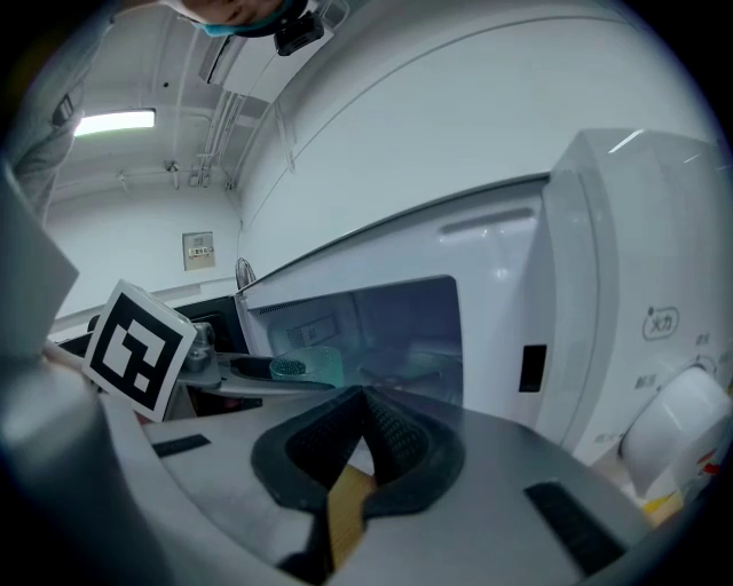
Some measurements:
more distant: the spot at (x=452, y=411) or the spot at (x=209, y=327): the spot at (x=209, y=327)
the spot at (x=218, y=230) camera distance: 2.022 meters
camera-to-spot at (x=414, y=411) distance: 0.067 meters
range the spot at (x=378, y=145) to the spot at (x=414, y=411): 1.060 meters
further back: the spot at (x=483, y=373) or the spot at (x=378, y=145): the spot at (x=378, y=145)
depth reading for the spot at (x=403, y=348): 0.389 meters
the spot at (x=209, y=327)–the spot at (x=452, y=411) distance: 0.199 meters
